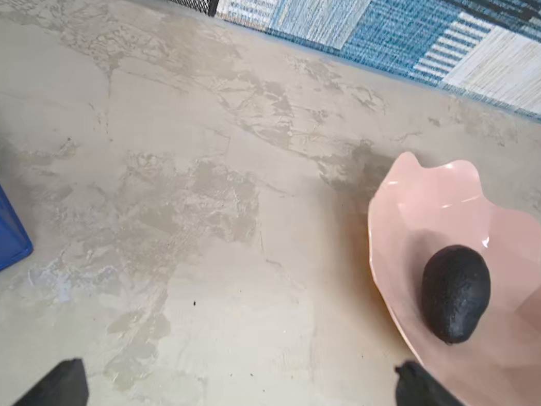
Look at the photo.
(1) How far forward until the jaws are level with the pale pink scalloped fruit bowl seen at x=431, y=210 in millimeters?
Solution: 298 millimeters
(2) Is the avocado right of the gripper or left of it?
Solution: right
(3) If you want to line up with the pale pink scalloped fruit bowl, is it a left or a right move?
Solution: right
(4) what's the forward distance to the avocado from the fingertips along the tool axis
In millimeters, please.
Solution: 201 millimeters
